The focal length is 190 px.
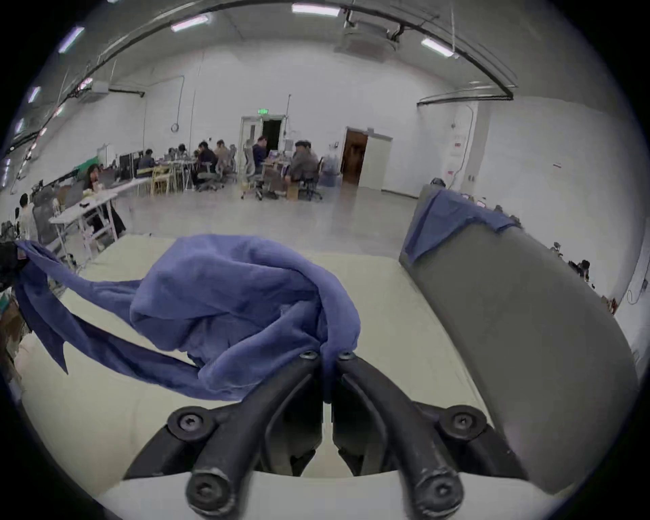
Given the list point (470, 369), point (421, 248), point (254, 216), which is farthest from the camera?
point (254, 216)

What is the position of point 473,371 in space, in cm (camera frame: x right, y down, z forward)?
(53.6, 40.1, 48.1)

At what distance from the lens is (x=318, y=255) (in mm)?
1082

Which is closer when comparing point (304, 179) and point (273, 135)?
point (304, 179)

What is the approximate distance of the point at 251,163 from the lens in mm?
3176

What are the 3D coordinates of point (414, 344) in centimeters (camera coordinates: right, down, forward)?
(32.9, 31.1, 61.7)

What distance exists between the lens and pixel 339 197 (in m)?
4.690

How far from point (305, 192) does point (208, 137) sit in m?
4.680

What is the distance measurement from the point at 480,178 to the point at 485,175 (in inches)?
10.21

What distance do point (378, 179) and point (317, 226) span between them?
196.21 inches

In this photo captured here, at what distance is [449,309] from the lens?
67.7 centimetres

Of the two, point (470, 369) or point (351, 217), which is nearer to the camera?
point (470, 369)

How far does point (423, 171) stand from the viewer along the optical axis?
6437 mm

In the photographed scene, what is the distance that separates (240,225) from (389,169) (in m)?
6.018

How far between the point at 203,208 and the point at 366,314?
329.8cm

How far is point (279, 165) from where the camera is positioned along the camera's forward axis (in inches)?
142.92

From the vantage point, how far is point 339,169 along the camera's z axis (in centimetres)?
599.5

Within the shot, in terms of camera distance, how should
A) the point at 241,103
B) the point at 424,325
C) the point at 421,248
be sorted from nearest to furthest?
the point at 424,325 → the point at 421,248 → the point at 241,103

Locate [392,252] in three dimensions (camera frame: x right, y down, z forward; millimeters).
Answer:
(922, -113, 2532)

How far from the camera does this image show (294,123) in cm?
527.1

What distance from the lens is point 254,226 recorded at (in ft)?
8.220

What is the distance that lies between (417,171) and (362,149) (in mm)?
2376

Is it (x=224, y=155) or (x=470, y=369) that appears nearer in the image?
(x=470, y=369)
